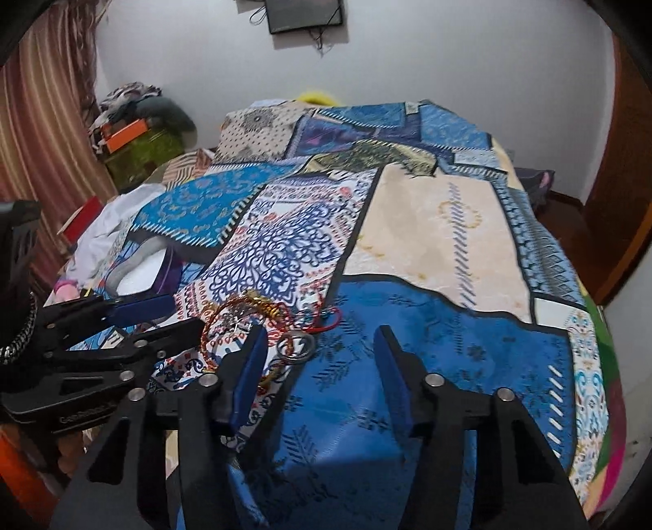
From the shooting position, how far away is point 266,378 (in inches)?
5.04

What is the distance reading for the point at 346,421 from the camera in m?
0.099

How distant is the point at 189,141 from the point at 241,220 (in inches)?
68.26

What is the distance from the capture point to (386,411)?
0.329 ft

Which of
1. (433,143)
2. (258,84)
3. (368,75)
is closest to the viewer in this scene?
(433,143)

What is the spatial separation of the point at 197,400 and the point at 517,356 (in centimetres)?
18.3

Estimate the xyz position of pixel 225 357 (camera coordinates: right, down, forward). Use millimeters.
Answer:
(-36, 35, 91)

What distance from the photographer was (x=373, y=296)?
16.4 cm

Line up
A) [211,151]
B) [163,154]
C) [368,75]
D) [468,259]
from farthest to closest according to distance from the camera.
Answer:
1. [163,154]
2. [368,75]
3. [211,151]
4. [468,259]

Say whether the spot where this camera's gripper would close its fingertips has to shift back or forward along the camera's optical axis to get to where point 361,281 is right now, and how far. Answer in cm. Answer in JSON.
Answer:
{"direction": "forward", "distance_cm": 4.6}

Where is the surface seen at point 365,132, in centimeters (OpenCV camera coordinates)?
(13.2, -37.5, 60.6)

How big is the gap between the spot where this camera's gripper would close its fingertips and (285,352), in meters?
0.027

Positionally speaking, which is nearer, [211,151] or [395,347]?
[395,347]

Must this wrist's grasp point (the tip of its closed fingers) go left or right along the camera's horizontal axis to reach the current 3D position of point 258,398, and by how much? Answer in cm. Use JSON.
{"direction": "left", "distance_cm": 3.2}

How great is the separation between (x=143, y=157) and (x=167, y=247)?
1.471 metres

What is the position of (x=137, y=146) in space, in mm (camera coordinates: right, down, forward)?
(-1103, -757, 1113)

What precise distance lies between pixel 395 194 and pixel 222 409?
25.7 centimetres

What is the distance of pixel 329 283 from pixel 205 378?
0.380 feet

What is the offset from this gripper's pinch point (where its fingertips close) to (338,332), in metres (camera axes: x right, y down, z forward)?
(0.011, 0.001, 0.019)

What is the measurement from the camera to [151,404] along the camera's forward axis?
0.061m

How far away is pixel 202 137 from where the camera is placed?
1.499m

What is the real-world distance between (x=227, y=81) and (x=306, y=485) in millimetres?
1764

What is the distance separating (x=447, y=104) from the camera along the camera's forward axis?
1064mm

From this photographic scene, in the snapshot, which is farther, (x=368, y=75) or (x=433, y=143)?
(x=368, y=75)

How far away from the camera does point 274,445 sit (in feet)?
0.302

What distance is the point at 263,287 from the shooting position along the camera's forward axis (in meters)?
0.185
